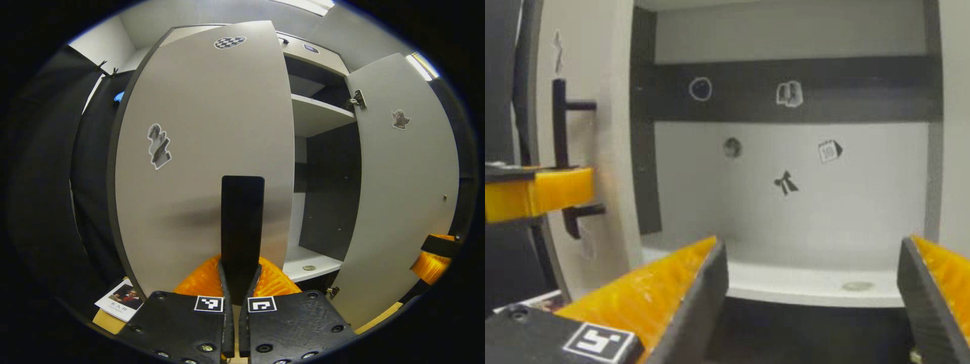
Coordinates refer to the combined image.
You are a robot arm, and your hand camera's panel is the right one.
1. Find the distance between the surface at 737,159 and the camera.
73.4 centimeters
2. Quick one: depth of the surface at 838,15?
56.4 centimeters
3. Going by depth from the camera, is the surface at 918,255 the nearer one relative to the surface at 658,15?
yep
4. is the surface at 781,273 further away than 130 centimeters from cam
nope
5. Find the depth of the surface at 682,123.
75.7 centimeters
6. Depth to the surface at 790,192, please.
71.0 centimeters
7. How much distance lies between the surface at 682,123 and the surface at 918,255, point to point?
66.9 centimeters
